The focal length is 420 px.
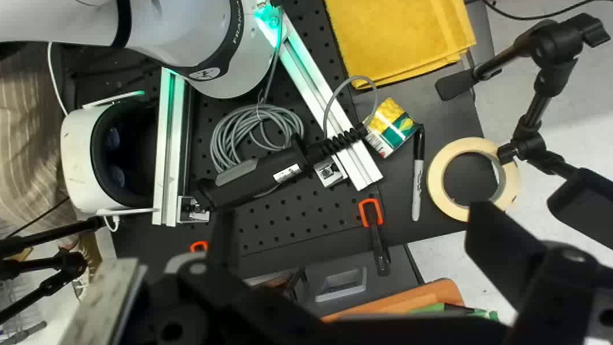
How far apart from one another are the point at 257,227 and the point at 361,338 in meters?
0.545

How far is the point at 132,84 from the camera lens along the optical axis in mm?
664

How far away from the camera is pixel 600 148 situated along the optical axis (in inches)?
44.50

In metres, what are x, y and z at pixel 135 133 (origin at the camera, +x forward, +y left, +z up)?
(0.670, 0.276, 0.063)

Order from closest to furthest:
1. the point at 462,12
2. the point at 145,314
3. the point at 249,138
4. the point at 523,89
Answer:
the point at 145,314 → the point at 462,12 → the point at 249,138 → the point at 523,89

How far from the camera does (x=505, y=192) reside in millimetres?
559

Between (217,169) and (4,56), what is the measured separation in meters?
0.600

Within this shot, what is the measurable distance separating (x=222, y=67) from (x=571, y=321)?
0.467 meters

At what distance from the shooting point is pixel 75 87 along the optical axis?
696 millimetres

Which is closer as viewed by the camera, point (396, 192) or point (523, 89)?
point (396, 192)

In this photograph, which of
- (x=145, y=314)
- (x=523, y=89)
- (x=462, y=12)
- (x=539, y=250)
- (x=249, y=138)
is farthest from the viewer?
(x=523, y=89)

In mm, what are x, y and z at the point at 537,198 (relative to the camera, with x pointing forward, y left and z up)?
(1164, -619, -69)

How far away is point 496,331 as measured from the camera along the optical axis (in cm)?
9.5

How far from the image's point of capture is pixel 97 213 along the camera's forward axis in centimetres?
61.3

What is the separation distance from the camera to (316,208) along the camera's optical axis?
600mm

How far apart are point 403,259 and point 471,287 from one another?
40.4 cm

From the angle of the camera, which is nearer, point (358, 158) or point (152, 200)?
point (358, 158)

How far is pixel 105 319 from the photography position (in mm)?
92

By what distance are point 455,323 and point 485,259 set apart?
0.062 metres

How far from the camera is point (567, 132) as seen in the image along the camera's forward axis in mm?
1147

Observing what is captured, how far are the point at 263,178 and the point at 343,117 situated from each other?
0.444ft

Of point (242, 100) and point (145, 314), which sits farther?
point (242, 100)

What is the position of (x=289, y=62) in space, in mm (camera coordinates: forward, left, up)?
(582, 24, 152)
